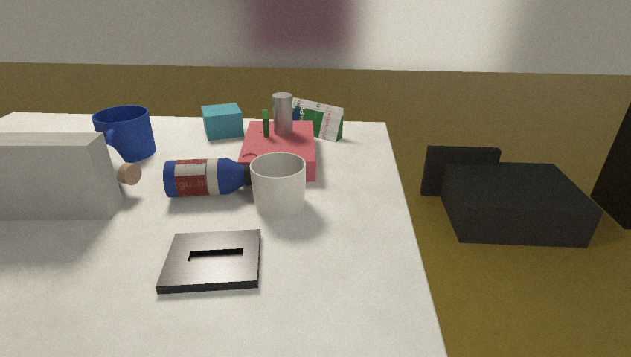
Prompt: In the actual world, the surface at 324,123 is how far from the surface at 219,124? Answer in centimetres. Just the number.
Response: 19

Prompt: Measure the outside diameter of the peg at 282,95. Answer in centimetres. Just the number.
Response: 3

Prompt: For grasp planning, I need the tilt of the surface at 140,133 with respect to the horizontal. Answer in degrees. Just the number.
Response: 89

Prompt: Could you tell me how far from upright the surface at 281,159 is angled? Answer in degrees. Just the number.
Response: 0

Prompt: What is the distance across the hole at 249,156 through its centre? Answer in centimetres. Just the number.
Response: 2

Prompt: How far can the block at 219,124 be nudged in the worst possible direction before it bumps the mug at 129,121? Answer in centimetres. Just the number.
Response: 9

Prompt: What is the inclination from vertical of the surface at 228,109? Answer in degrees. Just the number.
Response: 90

